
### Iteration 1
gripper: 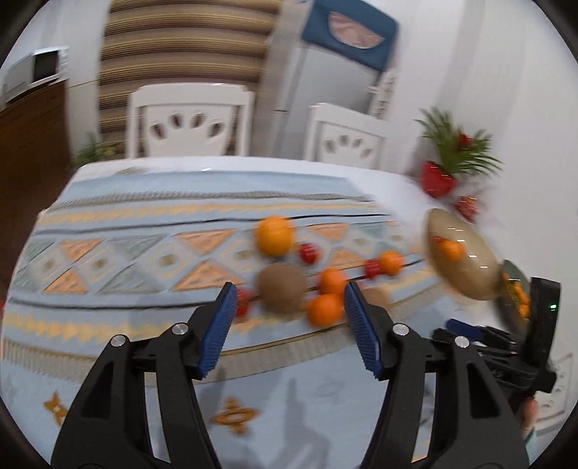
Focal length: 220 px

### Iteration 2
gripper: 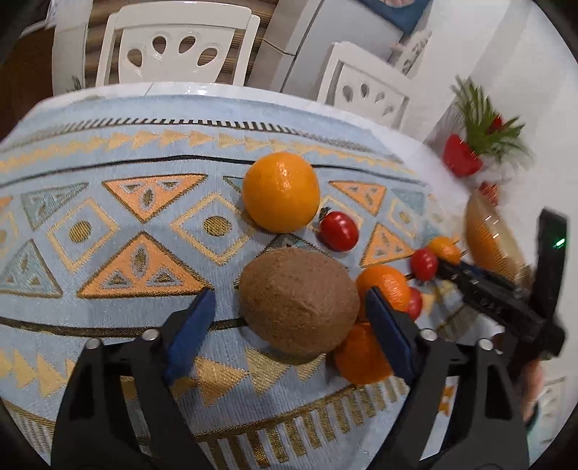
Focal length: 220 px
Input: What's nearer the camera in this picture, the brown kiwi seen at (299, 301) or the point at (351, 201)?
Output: The brown kiwi seen at (299, 301) sits closer.
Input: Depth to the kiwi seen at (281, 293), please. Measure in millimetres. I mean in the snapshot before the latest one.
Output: I'd estimate 223 mm.
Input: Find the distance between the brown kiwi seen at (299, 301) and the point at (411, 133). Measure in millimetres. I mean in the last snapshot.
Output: About 833 mm apart.
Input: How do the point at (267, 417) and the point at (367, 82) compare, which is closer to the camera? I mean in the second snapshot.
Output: I'd say the point at (267, 417).
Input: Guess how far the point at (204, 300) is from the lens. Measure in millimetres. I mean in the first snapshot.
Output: About 228 mm.
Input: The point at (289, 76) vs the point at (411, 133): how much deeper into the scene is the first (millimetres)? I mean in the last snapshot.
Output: My estimate is 168 mm.
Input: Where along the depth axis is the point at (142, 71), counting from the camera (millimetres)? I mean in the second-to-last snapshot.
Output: Close to 1008 mm.
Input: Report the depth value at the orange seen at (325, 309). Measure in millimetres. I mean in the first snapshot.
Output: 223 mm, roughly.
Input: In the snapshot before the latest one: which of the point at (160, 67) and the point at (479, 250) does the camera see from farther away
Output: The point at (160, 67), I'd say.
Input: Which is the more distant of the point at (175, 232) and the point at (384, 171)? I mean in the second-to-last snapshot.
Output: The point at (384, 171) lies farther out.
